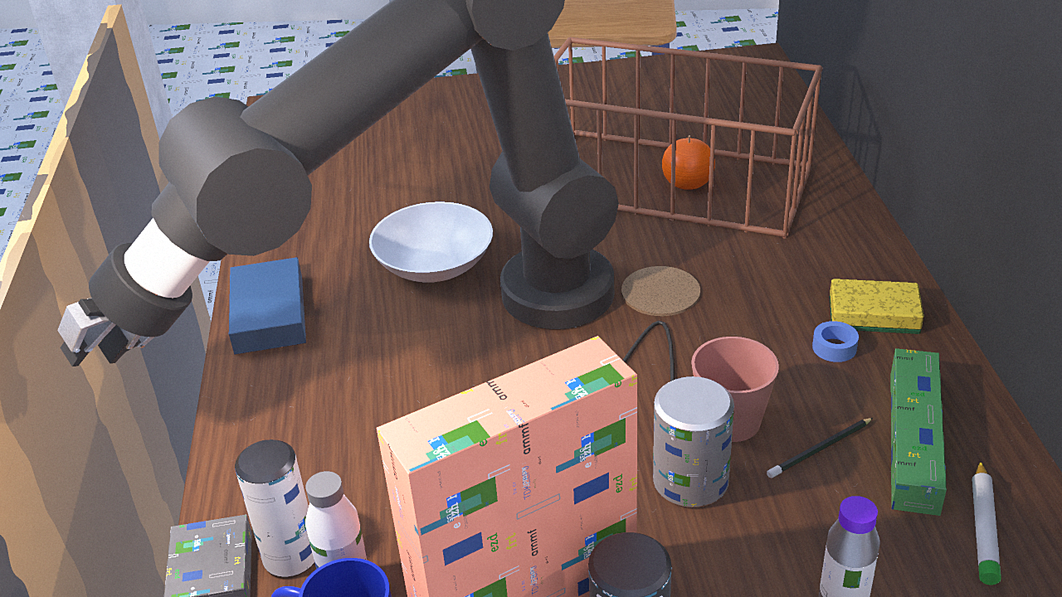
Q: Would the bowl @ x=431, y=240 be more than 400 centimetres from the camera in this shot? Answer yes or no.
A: no
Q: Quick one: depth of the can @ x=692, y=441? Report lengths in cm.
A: 107
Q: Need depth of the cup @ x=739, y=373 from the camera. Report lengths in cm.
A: 123
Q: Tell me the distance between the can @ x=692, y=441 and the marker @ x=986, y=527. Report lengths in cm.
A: 28
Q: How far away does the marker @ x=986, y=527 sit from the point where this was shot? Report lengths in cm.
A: 107
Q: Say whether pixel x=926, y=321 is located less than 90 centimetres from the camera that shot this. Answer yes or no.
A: no
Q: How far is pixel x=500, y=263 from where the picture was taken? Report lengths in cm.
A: 147
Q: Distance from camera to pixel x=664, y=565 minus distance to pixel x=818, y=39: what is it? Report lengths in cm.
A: -79
